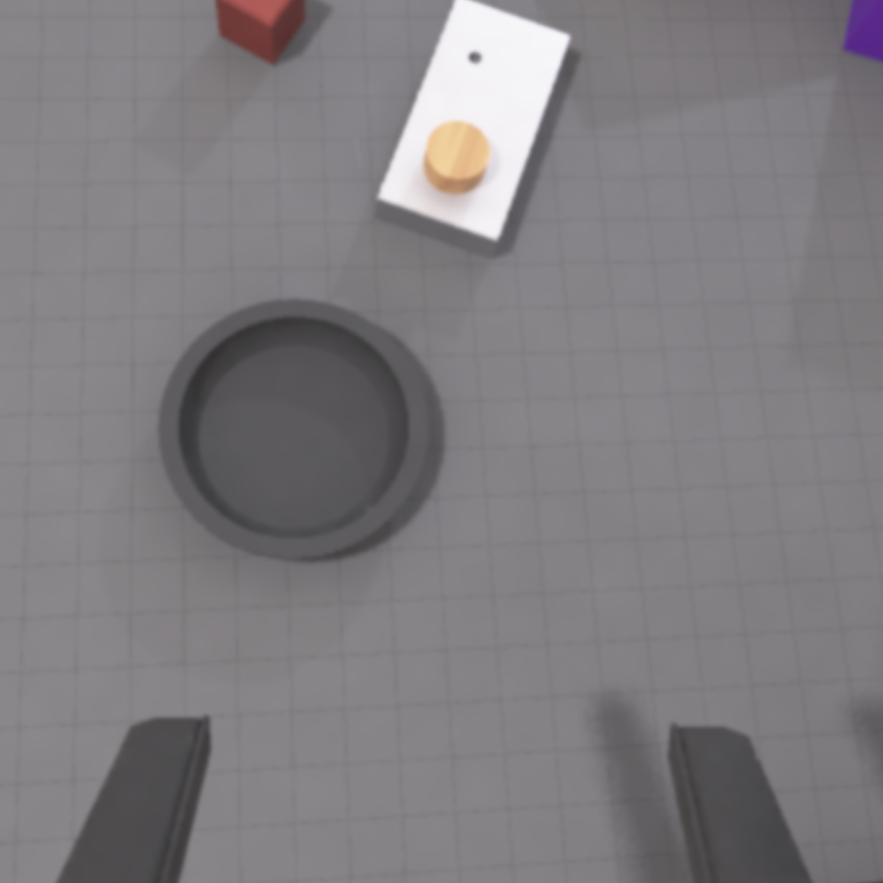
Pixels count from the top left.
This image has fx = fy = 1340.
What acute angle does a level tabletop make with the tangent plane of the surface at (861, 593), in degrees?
Approx. 0°.

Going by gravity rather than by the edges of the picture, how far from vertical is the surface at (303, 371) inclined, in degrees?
Approx. 90°.

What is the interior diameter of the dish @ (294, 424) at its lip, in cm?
Approx. 5.8 cm.

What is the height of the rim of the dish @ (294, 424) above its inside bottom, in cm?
Approx. 1.1 cm.

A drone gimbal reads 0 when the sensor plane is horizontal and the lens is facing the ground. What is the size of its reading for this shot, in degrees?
Approx. 15°.

